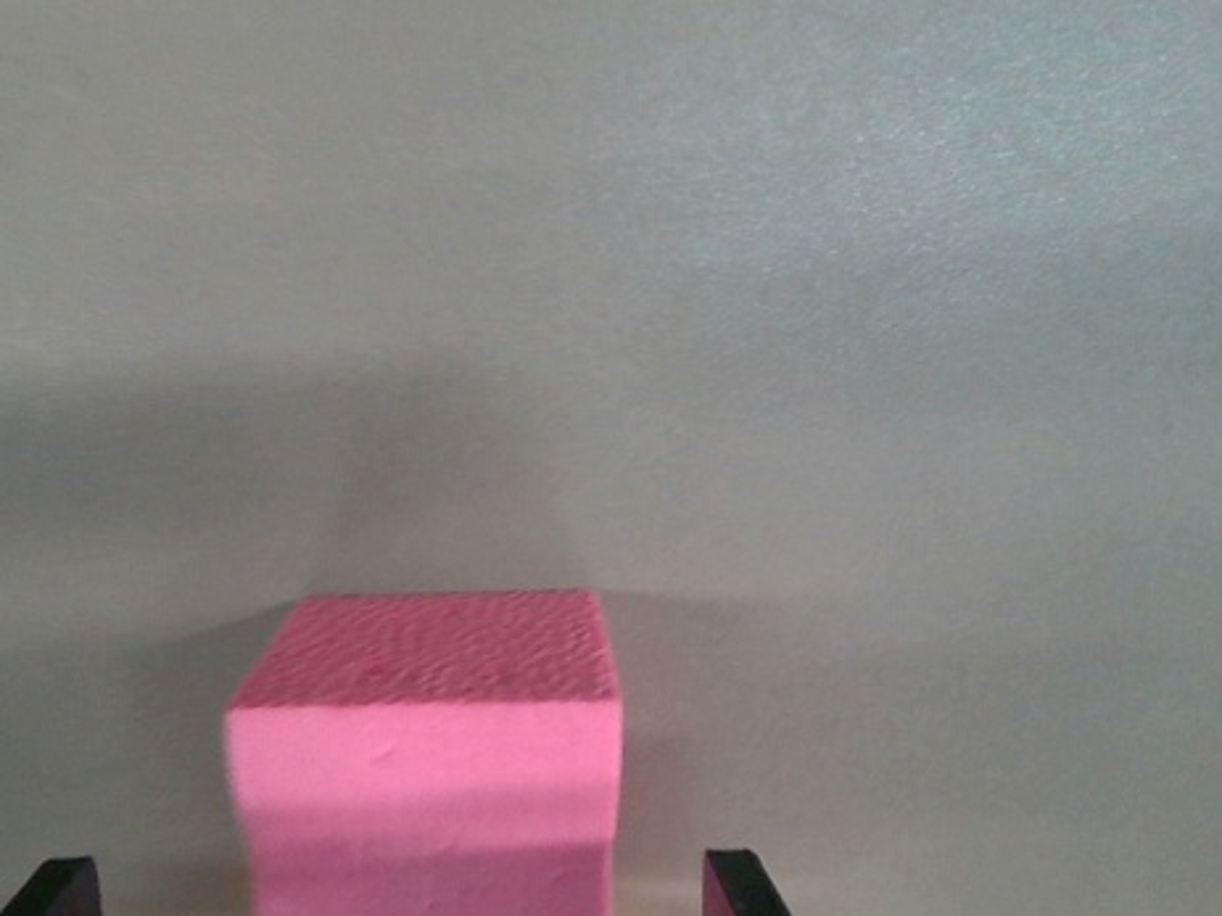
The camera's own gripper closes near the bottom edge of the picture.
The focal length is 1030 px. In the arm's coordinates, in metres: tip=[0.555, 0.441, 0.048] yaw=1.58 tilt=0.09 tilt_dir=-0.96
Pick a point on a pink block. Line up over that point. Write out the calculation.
Pink block: pixel (426, 814)
Where the gripper would land: (403, 872)
Offset right in the picture ≈ 0.005 m
Offset up in the picture ≈ 0.016 m
Picture right, in the arm's axes = (cos(yaw), sin(yaw)) = (cos(1.58), sin(1.58)) = (-0.009, 1.000)
Picture up, in the arm's axes = (-sin(yaw), cos(yaw)) = (-1.000, -0.009)
Move = offset right × picture right + offset up × picture up = 0.005 × (-0.009, 1.000) + 0.016 × (-1.000, -0.009) = (-0.016, 0.005) m
Goal = tip + move = (0.555, 0.441) + (-0.016, 0.005) = (0.539, 0.446) m
Distance to move = √((-0.016)² + 0.005²) = 0.017 m
Lined up before moving (within 0.02 m)? 0.017 < 0.02, so yes
